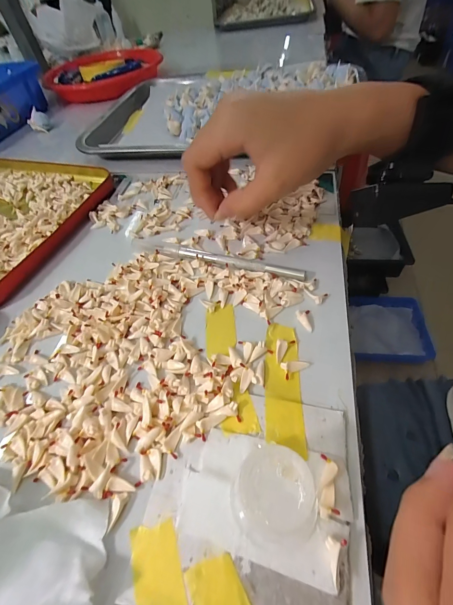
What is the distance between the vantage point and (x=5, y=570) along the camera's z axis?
5.10 inches

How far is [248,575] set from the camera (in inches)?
4.76

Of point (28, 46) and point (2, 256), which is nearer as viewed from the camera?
point (2, 256)

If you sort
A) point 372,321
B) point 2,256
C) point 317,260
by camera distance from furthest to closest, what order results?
point 372,321 → point 2,256 → point 317,260

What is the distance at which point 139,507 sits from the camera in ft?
0.466

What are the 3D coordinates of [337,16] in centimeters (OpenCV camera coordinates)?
(34.3, -88.0, 91.6)

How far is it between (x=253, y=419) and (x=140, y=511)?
69 mm

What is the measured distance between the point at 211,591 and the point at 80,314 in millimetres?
176

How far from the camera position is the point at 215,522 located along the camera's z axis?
0.133 meters

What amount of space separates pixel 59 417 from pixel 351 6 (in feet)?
4.100

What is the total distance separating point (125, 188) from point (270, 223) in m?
0.176

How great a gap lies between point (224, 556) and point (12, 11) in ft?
2.912

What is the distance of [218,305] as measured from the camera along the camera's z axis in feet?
0.697

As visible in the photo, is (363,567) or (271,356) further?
(271,356)

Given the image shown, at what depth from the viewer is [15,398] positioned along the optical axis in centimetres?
18.2

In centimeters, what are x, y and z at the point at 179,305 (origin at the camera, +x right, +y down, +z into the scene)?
(-3.4, 0.2, 21.5)

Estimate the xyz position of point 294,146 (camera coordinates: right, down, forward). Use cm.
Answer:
(4.1, -9.4, 18.0)

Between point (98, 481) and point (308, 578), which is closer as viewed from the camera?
point (308, 578)

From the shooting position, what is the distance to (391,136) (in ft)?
0.622

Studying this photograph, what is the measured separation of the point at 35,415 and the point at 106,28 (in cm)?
103.4

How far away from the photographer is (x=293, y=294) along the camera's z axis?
0.210m

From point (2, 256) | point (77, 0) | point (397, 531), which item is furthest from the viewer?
point (77, 0)

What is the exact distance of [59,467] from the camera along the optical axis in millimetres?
153
